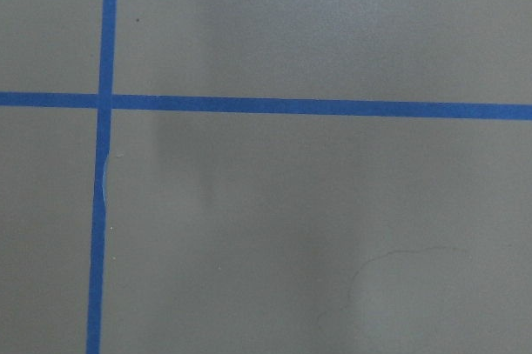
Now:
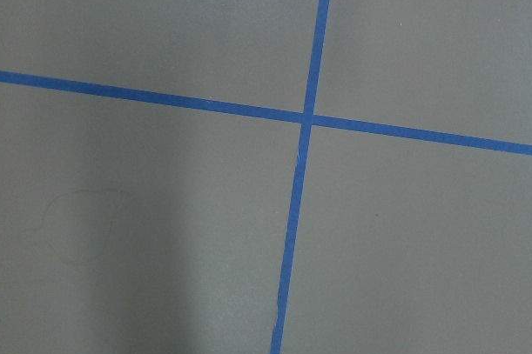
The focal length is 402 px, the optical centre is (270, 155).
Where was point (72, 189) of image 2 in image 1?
[382, 249]
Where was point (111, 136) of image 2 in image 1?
[427, 172]
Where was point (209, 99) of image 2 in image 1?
out of view
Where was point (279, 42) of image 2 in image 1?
out of view
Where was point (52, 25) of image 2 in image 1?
[337, 31]
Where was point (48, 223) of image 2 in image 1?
[353, 299]
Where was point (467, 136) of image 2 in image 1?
out of view
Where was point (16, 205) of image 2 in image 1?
[309, 277]
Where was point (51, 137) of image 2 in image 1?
[348, 181]
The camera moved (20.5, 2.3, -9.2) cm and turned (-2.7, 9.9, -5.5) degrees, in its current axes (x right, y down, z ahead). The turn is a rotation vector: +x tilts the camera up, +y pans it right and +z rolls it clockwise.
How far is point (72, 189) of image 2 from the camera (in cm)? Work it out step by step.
Same point in image 1: (382, 249)
Lens distortion: small
Without the rotation = (382, 249) rotated by (2.7, -9.9, 5.5) degrees = (301, 233)
Shift in x = 301 - 72 = 229 px
Pixels from centre = 301 - 270 = 31 px
Depth = (focal length · move right - pixels from centre · move ahead) / shift = (402 · 20.5 - 31 · (-9.2)) / 229 = (8241 - (-285.2)) / 229 = 8526.2 / 229 = 37.2 cm
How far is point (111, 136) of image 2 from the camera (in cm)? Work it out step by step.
Same point in image 1: (427, 172)
Lens distortion: small
Without the rotation = (427, 172) rotated by (2.7, -9.9, 5.5) degrees = (350, 164)
Shift in x = 350 - 111 = 239 px
Pixels from centre = 350 - 270 = 80 px
Depth = (focal length · move right - pixels from centre · move ahead) / shift = (402 · 20.5 - 80 · (-9.2)) / 239 = (8241 - (-736)) / 239 = 8977 / 239 = 37.6 cm
